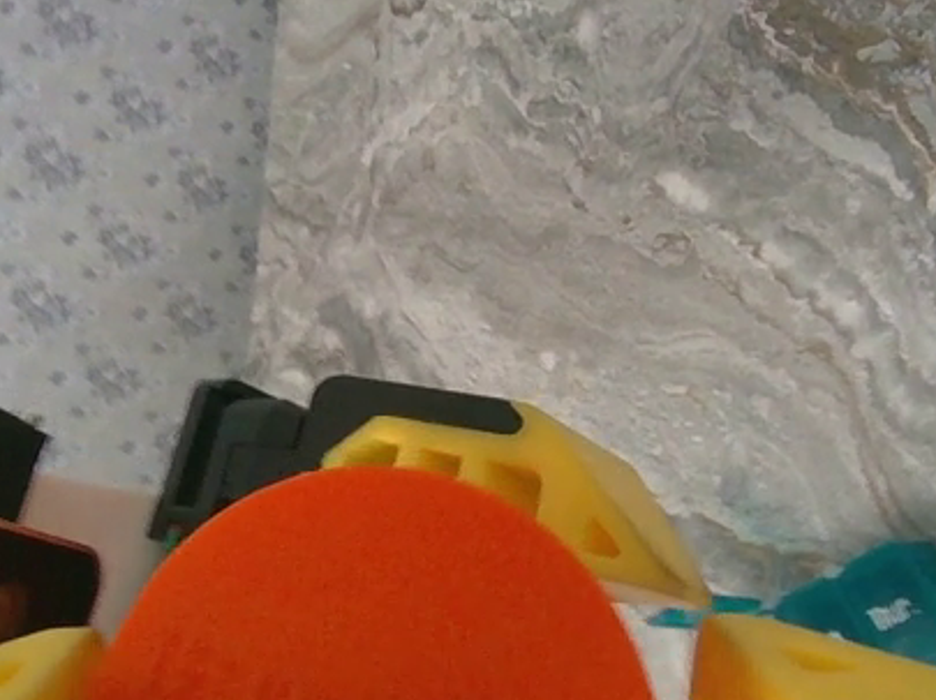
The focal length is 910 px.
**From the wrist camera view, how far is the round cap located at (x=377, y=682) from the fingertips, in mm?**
20

